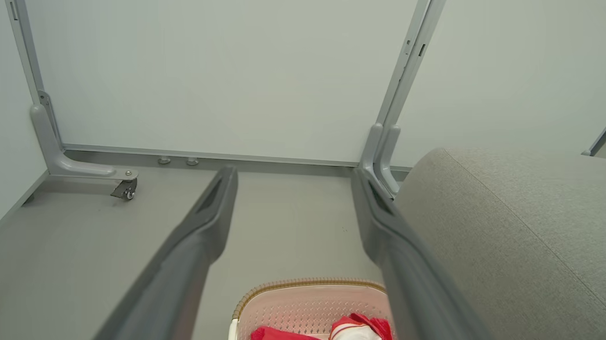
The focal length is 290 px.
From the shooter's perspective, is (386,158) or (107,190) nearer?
(107,190)

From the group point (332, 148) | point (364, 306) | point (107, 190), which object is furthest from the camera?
point (332, 148)

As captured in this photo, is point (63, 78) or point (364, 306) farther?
point (63, 78)

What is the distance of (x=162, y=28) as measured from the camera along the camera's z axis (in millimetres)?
653

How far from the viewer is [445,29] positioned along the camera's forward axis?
80.5 centimetres

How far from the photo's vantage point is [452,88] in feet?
3.00

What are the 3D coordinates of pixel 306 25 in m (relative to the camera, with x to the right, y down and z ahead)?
(0.009, -0.374, 0.725)

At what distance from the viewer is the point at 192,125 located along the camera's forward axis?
81.1 cm

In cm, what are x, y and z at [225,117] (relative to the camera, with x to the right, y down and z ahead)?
(-22.8, -15.4, 81.7)

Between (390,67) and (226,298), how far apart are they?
748 mm

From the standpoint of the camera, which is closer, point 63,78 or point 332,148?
point 63,78

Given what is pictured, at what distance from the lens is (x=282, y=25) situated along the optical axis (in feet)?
2.33

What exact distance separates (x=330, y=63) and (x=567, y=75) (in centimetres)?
83.9

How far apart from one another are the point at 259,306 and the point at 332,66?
0.63m

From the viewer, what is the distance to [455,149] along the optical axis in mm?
634

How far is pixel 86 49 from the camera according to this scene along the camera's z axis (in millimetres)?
638

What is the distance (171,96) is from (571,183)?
908 mm

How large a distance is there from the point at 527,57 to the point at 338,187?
723 mm

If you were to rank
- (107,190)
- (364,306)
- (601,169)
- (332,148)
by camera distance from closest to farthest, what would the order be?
(364,306), (601,169), (107,190), (332,148)

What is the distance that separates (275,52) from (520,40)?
747mm

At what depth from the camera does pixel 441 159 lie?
63.1cm

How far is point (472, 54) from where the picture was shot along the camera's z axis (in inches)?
33.88

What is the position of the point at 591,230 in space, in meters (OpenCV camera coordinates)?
(0.425, 0.089, 0.425)
